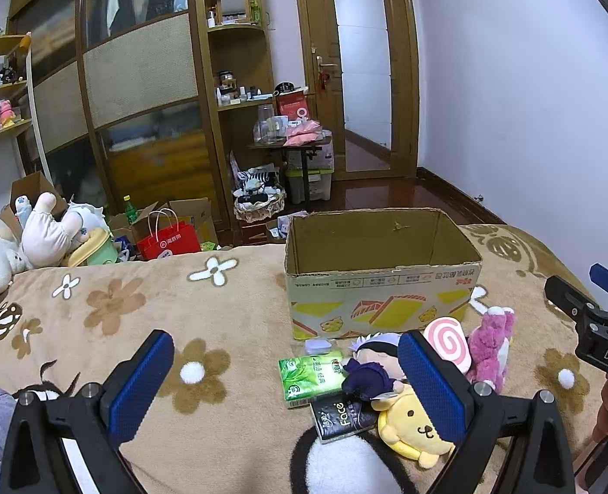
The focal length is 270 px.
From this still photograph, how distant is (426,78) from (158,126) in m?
1.983

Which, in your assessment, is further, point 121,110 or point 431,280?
point 121,110

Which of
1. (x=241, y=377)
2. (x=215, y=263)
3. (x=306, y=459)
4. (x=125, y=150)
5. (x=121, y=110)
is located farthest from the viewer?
(x=125, y=150)

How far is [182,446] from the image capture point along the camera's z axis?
0.212 meters

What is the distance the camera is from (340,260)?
1.446ft

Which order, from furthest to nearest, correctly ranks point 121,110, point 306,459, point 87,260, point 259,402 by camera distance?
point 121,110 → point 87,260 → point 259,402 → point 306,459

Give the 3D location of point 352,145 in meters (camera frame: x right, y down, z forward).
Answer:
(0.397, -0.817, 2.022)

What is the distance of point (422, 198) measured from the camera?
182.5 cm

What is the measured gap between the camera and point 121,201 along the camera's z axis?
1.358m

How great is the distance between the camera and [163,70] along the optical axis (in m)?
0.976

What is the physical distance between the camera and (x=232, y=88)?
4.114 ft

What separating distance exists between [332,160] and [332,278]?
4.797 feet

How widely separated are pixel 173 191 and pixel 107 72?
32.90 inches

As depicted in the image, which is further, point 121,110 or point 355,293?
point 121,110

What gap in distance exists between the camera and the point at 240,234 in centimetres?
138.6

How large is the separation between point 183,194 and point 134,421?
153.9cm

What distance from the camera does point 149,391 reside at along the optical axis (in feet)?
0.238

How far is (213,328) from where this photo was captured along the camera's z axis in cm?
36.7

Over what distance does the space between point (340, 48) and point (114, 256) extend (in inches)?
75.52

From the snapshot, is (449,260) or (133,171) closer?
(449,260)

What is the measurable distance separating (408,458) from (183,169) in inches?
60.47

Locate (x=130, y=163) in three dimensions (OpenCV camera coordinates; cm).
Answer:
(-99.6, -49.9, 126.4)

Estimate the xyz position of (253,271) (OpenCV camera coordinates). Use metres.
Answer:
(-0.090, 0.043, 0.472)
